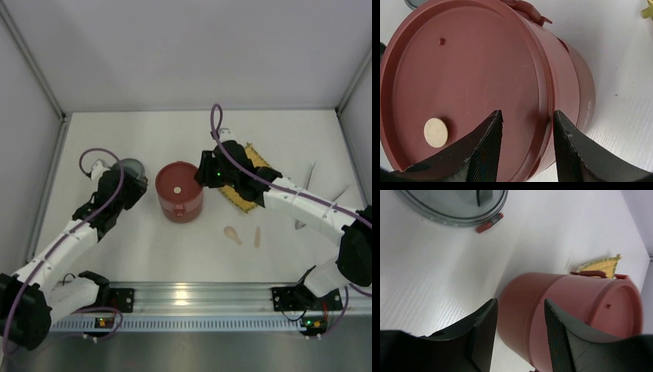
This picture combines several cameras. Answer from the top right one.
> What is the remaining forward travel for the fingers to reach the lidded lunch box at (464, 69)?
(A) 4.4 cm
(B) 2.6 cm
A
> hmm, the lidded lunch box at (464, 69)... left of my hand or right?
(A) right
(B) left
B
